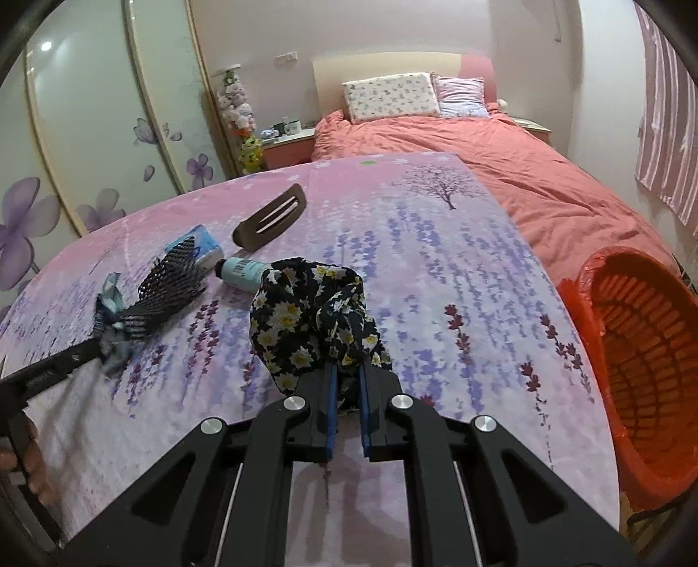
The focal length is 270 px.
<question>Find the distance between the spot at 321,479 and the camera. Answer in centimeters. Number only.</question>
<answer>10.7</answer>
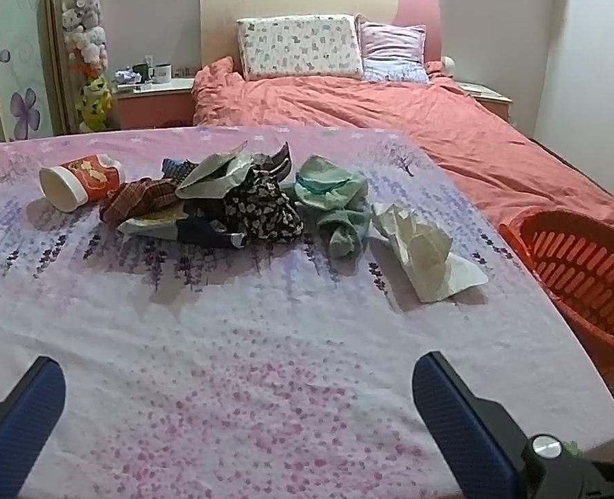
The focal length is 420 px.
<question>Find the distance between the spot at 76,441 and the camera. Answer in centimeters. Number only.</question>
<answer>20.0</answer>
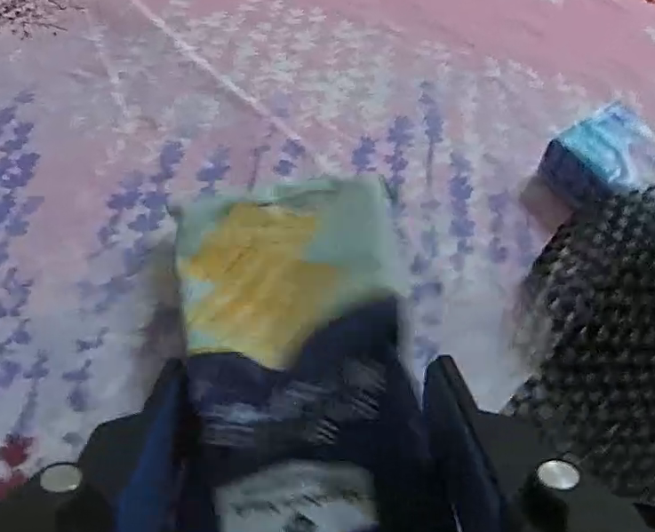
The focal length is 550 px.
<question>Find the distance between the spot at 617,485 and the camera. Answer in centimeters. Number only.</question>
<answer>11.7</answer>
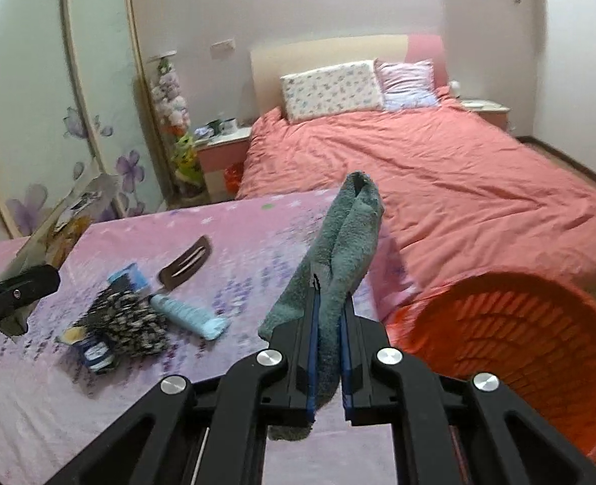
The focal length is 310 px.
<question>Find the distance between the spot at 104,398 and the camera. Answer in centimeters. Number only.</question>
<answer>26.8</answer>
